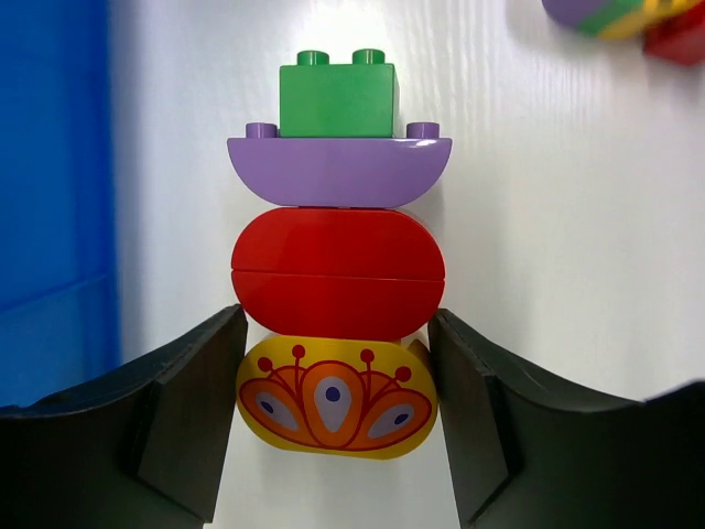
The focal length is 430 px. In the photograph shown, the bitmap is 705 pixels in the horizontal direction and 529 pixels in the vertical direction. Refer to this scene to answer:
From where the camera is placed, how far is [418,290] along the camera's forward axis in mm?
121

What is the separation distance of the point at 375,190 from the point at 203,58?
0.107 m

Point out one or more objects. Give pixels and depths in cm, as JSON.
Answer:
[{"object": "small green brick", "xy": [335, 99], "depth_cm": 11.5}, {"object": "red oval brick", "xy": [337, 273], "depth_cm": 12.2}, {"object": "purple boat-shaped brick", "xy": [339, 171], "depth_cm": 11.7}, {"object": "yellow patterned brick", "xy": [335, 397], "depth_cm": 12.8}]

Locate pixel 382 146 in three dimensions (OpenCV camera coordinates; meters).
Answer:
(0.007, -0.031, 0.114)

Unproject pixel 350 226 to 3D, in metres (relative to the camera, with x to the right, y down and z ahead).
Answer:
(-0.002, -0.011, 0.120)

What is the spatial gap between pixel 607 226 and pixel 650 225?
0.056 feet

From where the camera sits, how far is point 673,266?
17.8 centimetres

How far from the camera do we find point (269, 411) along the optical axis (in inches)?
5.19

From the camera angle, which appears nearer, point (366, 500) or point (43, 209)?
point (43, 209)

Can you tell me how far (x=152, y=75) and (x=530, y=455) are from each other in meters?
0.188

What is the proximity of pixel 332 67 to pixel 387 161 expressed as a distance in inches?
1.13

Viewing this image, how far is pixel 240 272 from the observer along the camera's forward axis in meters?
0.127

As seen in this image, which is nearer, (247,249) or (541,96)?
(247,249)

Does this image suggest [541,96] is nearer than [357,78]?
No

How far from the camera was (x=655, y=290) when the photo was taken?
0.181 meters

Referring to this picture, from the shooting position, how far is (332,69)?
114 mm

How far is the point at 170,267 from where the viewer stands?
0.628ft

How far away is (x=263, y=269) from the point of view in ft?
0.411
